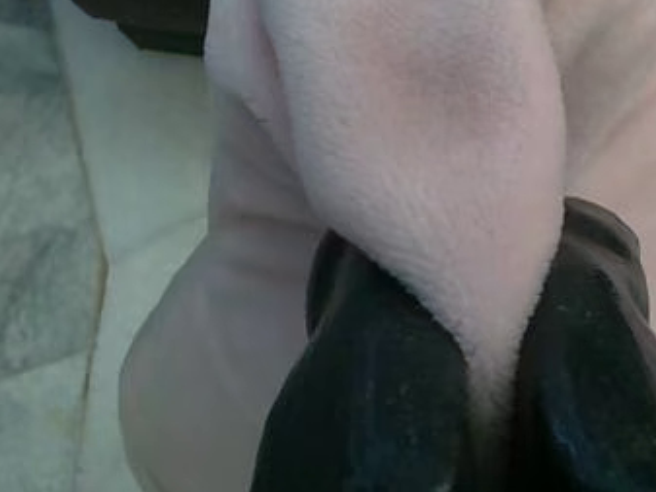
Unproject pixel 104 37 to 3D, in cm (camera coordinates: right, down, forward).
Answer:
(-21.9, -20.5, 77.8)

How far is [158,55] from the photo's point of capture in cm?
77.4

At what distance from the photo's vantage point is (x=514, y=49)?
0.218 feet

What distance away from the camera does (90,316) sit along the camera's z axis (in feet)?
2.29

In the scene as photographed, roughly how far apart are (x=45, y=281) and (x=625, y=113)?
0.67m

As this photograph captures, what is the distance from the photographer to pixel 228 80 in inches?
3.11

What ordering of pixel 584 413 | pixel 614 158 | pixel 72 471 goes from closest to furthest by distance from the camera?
pixel 584 413
pixel 614 158
pixel 72 471

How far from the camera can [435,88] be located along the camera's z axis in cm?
6.7

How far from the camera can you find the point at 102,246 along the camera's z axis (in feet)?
2.35

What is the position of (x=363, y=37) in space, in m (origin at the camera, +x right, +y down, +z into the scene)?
(0.003, -0.018, 0.068)

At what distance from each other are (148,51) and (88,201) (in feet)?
0.53

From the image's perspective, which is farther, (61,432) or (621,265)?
(61,432)

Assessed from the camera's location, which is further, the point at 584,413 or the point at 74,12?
the point at 74,12

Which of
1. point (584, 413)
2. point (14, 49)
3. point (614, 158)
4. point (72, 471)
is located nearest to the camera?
point (584, 413)

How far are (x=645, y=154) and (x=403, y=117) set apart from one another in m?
0.06

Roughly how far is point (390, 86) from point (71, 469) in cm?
65.9

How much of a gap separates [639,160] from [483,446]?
0.195 ft

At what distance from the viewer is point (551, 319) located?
62mm

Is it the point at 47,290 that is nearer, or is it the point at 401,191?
the point at 401,191

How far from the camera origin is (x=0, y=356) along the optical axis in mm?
685

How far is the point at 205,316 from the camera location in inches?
5.12

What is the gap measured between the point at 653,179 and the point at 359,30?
5.9 cm

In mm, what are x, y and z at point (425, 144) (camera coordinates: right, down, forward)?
(8, -9, 66)
